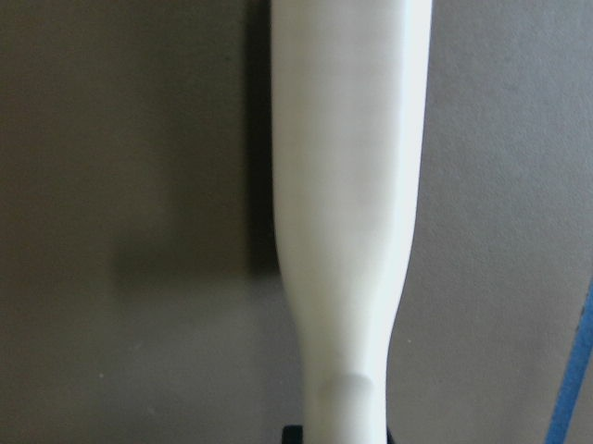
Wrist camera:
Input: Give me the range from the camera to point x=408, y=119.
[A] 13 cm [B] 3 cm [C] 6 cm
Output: [A]
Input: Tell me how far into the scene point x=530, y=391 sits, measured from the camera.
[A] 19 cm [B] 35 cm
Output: [A]
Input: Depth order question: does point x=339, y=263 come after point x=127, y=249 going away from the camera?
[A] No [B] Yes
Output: [A]
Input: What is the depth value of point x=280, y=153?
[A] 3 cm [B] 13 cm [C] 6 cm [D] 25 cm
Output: [B]
